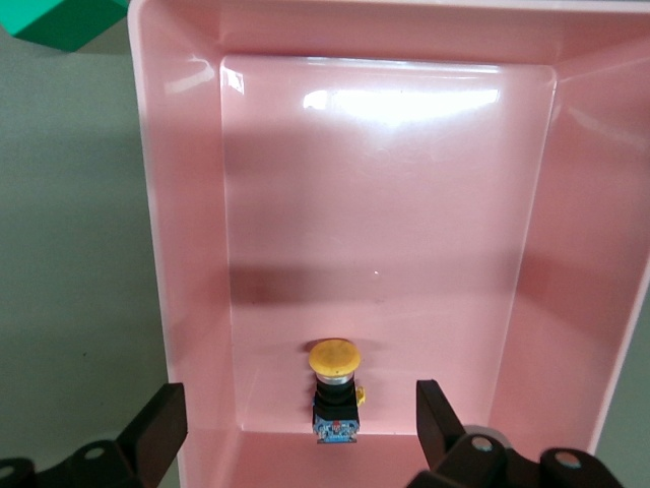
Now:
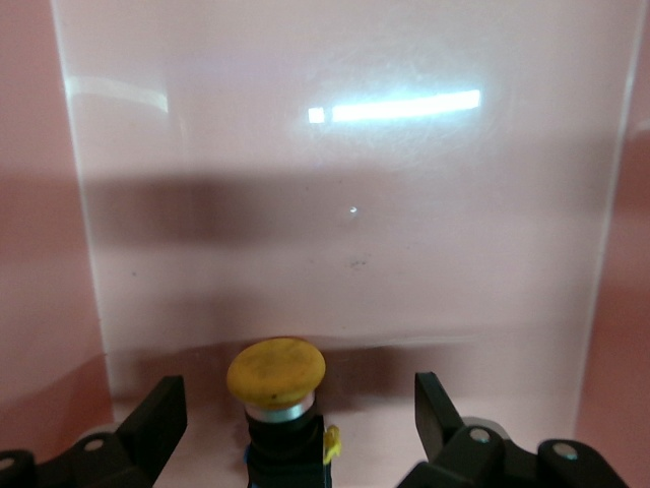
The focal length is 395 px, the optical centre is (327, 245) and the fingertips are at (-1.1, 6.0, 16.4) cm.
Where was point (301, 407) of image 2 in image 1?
[347, 378]
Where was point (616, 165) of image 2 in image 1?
[520, 265]
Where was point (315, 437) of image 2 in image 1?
[352, 393]
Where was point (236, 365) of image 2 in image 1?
[313, 354]
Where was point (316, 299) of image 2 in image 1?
[355, 318]
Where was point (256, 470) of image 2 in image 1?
[320, 408]
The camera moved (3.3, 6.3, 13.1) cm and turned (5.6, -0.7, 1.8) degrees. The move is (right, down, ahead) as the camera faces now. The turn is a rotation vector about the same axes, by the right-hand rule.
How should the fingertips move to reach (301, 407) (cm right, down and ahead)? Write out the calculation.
In image 1: (347, 378)
Lens distortion: small
With the camera's turn undone = (347, 378) rotated by (-5.6, 0.7, -1.8) degrees = (358, 422)
Shift in x = 358 - 301 = 57 px
Pixels from centre = 358 - 327 = 31 px
Depth = (focal length · move right - pixels from centre · move ahead) / shift = (395 · 3.3 - 31 · 13.1) / 57 = (1303.5 - 406.1) / 57 = 897.4 / 57 = 15.7 cm
Right of the camera = (x - centre x) · depth / focal length = (301 - 327) · 15.7 / 395 = -1.0 cm
Down from the camera = (y - centre y) · depth / focal length = (407 - 245) · 15.7 / 395 = 6.4 cm
Offset = (right, down, depth) - fingertips = (-1.0, 6.4, 15.7) - (-1.1, 6.0, 16.4) = (0.1, 0.4, -0.7) cm
Between the fingers? yes
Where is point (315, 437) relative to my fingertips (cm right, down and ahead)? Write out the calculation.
In image 1: (352, 393)
Lens distortion: small
With the camera's turn undone = (352, 393) rotated by (-5.6, 0.7, -1.8) degrees = (364, 438)
Shift in x = 364 - 315 = 49 px
Pixels from centre = 364 - 327 = 37 px
Depth = (focal length · move right - pixels from centre · move ahead) / shift = (395 · 3.3 - 37 · 13.1) / 49 = (1303.5 - 484.7) / 49 = 818.8 / 49 = 16.7 cm
Right of the camera = (x - centre x) · depth / focal length = (315 - 327) · 16.7 / 395 = -0.5 cm
Down from the camera = (y - centre y) · depth / focal length = (437 - 245) · 16.7 / 395 = 8.1 cm
Offset = (right, down, depth) - fingertips = (-0.5, 8.1, 16.7) - (-1.1, 6.0, 16.4) = (0.6, 2.1, 0.3) cm
Between the fingers? no
